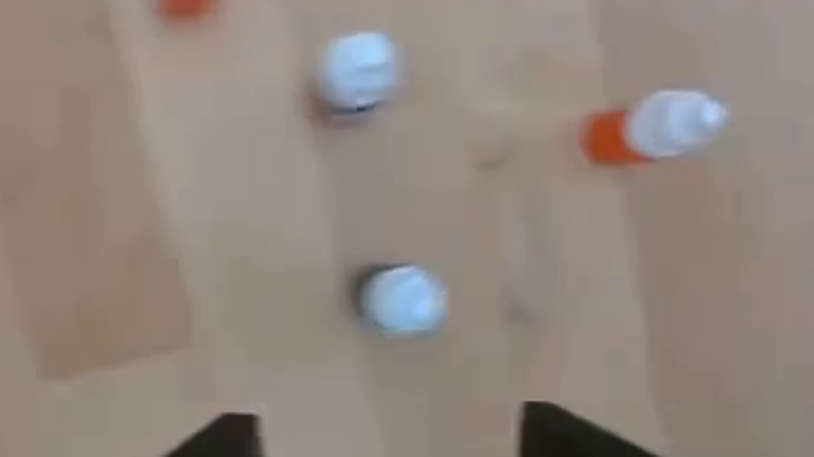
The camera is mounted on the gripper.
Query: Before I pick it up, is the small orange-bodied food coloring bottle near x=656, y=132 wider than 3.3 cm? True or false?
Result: False.
